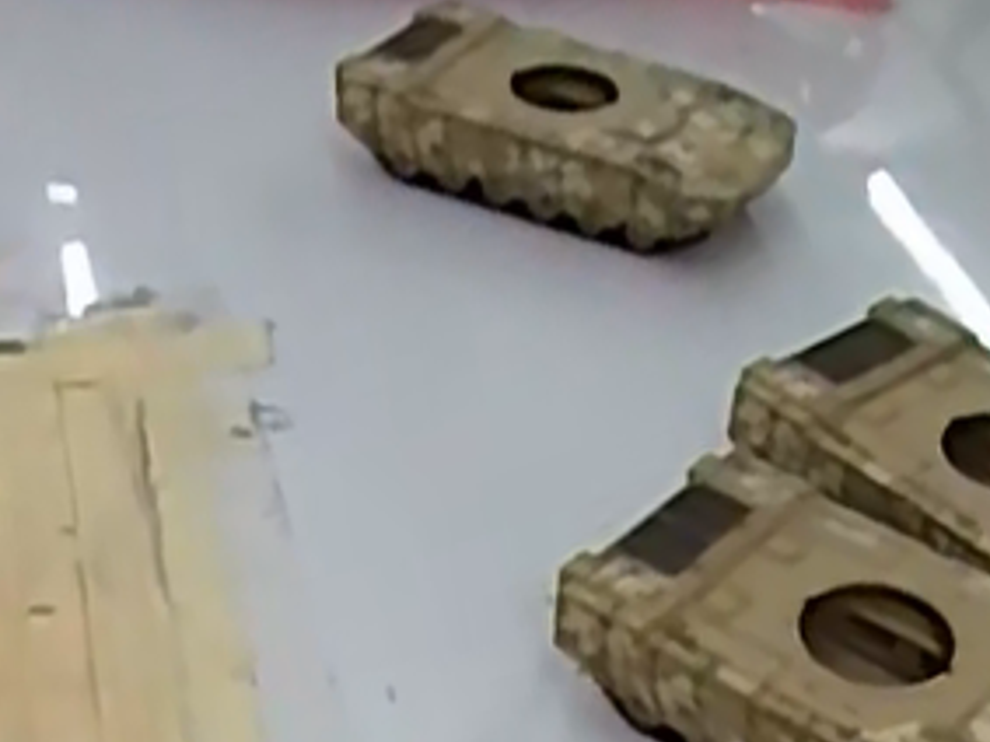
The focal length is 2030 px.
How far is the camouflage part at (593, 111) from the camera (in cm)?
46.0
